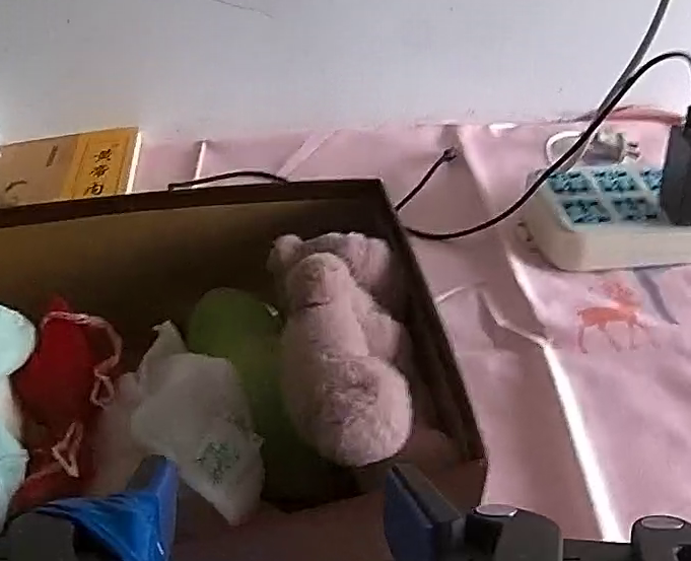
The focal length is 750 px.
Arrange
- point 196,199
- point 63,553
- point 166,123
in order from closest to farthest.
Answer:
point 63,553 → point 196,199 → point 166,123

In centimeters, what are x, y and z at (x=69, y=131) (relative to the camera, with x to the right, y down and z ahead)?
(-25.4, -14.0, 66.1)

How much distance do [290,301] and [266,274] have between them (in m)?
0.12

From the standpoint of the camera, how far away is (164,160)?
655 millimetres

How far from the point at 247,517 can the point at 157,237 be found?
0.602ft

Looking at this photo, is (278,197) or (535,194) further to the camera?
(535,194)

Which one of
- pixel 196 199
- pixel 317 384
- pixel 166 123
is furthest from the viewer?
pixel 166 123

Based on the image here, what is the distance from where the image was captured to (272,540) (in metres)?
0.24

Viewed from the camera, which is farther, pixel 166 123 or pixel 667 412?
pixel 166 123

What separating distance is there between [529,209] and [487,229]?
3.6 cm

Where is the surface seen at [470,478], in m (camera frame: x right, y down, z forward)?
(0.045, 0.070, 0.261)

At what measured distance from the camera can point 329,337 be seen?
288mm

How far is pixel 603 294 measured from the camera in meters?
0.51

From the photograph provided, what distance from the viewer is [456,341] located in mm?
476

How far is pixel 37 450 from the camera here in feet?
0.96

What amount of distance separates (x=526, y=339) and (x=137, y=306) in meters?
0.24

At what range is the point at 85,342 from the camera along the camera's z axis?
335 mm

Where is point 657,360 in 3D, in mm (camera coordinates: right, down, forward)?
(202, 51, 460)

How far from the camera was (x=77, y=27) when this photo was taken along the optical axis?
23.80 inches

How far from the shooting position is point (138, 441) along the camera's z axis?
11.44 inches

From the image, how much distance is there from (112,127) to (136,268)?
0.970ft

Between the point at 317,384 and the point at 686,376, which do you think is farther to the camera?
the point at 686,376

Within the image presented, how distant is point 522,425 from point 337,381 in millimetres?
194
